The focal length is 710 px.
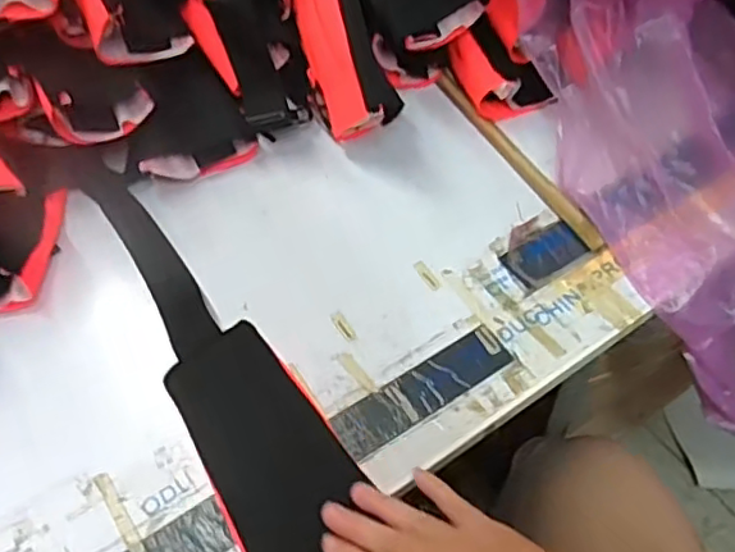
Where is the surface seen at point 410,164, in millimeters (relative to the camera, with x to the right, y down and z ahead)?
(39, -100, 649)

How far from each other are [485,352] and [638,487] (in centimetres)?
18.3

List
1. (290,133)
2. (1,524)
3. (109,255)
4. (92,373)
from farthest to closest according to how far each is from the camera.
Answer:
1. (290,133)
2. (109,255)
3. (92,373)
4. (1,524)

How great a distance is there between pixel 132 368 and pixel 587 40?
450mm

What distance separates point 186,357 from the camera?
51.6 centimetres

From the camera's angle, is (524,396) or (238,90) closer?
(524,396)

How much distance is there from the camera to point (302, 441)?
18.65 inches

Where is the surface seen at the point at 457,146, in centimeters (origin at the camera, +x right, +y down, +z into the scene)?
(8.3, -11.8, 66.0)

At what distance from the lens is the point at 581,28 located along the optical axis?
1.927ft

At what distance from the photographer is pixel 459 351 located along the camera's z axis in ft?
1.77

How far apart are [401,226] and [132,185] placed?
24.4 cm

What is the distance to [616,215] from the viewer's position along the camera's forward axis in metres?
0.58

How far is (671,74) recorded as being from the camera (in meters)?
0.57

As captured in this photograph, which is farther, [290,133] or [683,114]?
[290,133]

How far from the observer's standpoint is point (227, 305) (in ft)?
1.89

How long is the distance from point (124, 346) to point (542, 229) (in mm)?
353

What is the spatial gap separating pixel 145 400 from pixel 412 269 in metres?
0.23

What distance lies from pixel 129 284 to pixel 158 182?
10.4 cm

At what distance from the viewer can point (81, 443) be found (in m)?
0.52

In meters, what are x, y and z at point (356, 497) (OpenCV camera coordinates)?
(-0.007, 0.143, 0.452)

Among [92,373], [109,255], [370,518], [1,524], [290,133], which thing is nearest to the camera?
[370,518]

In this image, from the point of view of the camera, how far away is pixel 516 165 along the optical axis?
2.099 feet
